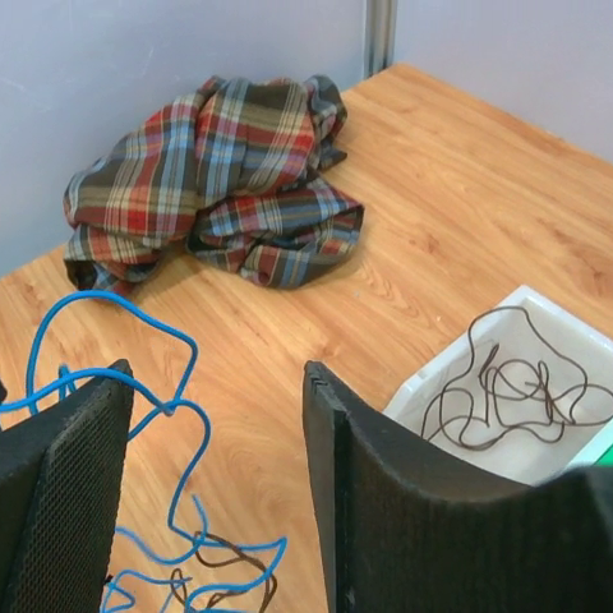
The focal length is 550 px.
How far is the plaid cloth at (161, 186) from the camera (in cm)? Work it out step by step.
Actual size: about 27.4 cm
Edge pixels: (66, 191), (322, 179)
Apparent size = sqrt((322 - 66)^2 + (191 - 179)^2) = 256 px
Distance = focal length * actual size / apparent size = 550 * 27.4 / 256 = 58.9 cm
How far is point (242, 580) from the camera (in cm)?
40.8
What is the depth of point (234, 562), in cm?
41.7
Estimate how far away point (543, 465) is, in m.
0.426
